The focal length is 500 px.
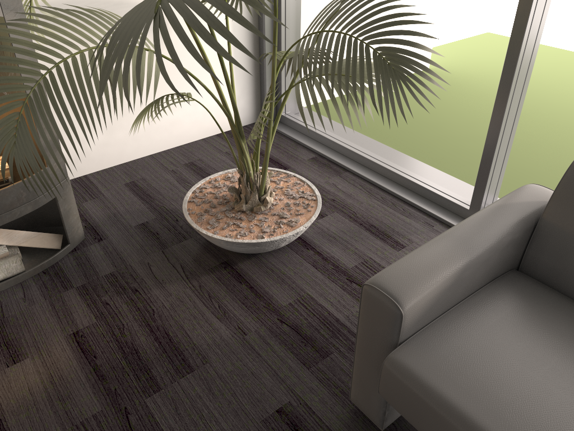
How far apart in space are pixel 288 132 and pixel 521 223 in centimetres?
194

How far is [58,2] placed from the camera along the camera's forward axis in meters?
2.35

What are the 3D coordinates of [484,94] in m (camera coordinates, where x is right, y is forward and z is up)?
(1.54, 3.88, 0.79)

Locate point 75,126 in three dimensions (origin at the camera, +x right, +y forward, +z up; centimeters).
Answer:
(-113, 265, 37)

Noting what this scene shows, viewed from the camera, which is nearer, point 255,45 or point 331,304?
point 331,304

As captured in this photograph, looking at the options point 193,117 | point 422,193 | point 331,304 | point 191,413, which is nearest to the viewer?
point 191,413

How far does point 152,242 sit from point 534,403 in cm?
168

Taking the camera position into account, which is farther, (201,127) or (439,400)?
(201,127)

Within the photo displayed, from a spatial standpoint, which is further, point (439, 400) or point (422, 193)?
point (422, 193)

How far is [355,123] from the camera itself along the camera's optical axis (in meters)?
3.41

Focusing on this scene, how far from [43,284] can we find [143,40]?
4.37 feet

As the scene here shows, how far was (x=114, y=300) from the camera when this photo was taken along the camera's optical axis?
196cm

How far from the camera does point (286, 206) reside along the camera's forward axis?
2211mm

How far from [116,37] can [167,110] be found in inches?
69.0

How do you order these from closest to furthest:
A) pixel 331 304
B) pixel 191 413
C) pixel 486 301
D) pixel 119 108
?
1. pixel 486 301
2. pixel 191 413
3. pixel 331 304
4. pixel 119 108

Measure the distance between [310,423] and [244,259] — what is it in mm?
823

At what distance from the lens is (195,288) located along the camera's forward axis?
6.64 ft

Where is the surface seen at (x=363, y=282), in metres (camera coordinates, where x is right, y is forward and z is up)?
(0.32, 2.05, -0.36)

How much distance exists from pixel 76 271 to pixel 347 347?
3.88 feet

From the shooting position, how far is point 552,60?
4.63 meters

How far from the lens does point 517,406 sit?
110 cm

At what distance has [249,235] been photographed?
203 centimetres

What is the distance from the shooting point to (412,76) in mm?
1411
